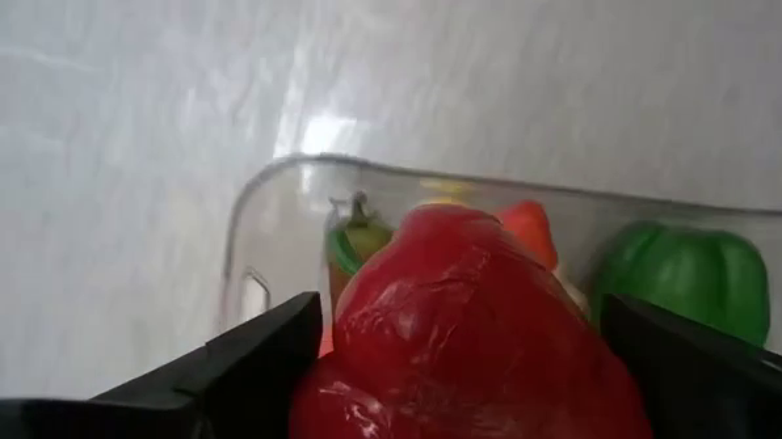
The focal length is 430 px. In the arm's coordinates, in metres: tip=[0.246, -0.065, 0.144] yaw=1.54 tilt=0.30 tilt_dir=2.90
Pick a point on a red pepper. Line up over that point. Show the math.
Red pepper: at (458, 354)
Going straight down, the gripper lands at: (463, 314)
Offset right in the picture ≈ -0.006 m
Offset up in the picture ≈ 0.002 m
Picture right, in the arm's axes = (cos(yaw), sin(yaw)) = (cos(1.54), sin(1.54)) = (0.031, 1.000)
Picture up, in the arm's axes = (-sin(yaw), cos(yaw)) = (-1.000, 0.031)
Move = offset right · picture right + offset up · picture up = -0.006 · (0.031, 1.000) + 0.002 · (-1.000, 0.031) = (-0.002, -0.006) m
Target = tip + move = (0.246, -0.065) + (-0.002, -0.006) = (0.244, -0.071) m
Length of the move = √((-0.002)² + (-0.006)²) = 0.006 m
Lined up to begin with (within 0.02 m)? 0.006 < 0.02, so yes
